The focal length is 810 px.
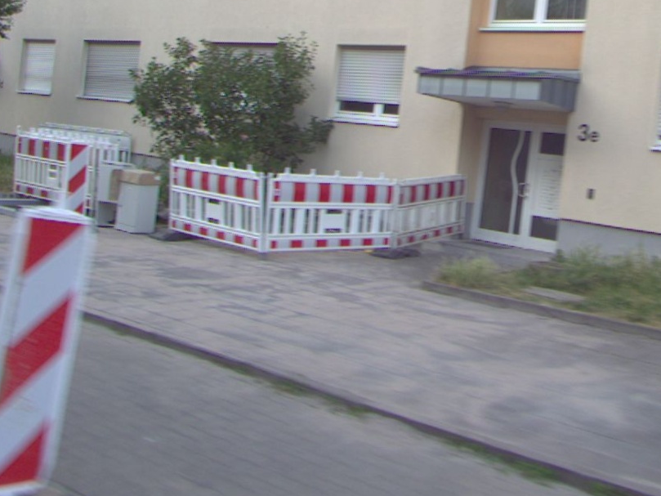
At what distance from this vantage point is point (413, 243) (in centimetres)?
1227

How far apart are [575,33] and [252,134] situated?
572cm

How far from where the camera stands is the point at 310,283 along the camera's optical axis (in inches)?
364

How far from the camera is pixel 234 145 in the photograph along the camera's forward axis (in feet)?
47.9

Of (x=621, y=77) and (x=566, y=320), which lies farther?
(x=621, y=77)

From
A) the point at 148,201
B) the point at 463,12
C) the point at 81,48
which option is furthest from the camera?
the point at 81,48

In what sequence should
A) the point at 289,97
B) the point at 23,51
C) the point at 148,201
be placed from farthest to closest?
the point at 23,51 → the point at 289,97 → the point at 148,201

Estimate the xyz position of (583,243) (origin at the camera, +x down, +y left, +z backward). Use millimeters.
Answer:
(-47, -3729, -11505)

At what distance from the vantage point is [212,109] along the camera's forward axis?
14.2 metres

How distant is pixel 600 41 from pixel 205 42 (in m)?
9.32

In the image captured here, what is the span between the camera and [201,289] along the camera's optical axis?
329 inches

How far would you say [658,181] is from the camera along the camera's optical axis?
10.8 metres

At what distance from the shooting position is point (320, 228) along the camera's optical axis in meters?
14.0

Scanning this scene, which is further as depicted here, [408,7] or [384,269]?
[408,7]

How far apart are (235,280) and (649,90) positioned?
628 cm

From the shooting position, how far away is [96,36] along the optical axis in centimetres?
2083

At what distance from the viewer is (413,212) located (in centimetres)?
1218

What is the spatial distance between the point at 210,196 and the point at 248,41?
6.49m

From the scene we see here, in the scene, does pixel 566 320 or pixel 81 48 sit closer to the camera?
pixel 566 320

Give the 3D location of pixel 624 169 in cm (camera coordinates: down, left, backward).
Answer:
(-108, -423, -1111)

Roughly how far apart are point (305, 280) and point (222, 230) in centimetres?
223

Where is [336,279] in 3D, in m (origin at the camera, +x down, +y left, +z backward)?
(0.35, -0.09, -9.75)

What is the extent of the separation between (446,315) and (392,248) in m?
3.89
